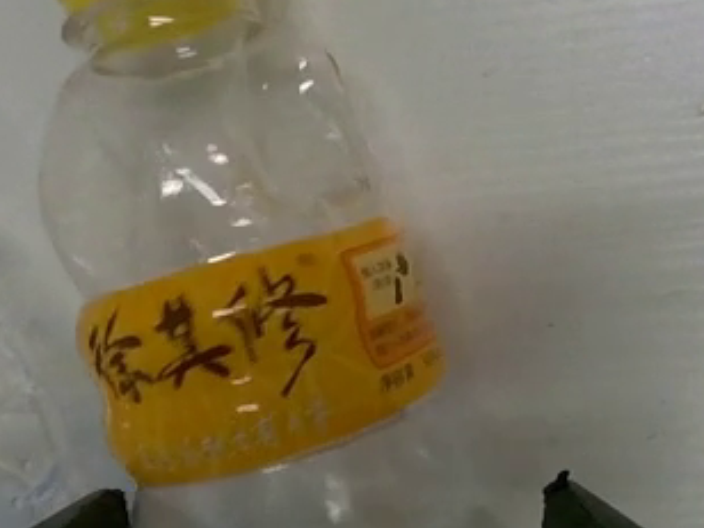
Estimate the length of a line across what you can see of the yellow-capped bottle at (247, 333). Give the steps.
Actual size ~ 5.1 cm
Opposite edges: (93, 369), (422, 293)
Size in the image = sqrt((422 - 93)**2 + (369 - 293)**2) = 338 px
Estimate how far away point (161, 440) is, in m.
0.128
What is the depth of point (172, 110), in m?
0.137
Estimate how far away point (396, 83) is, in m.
0.161
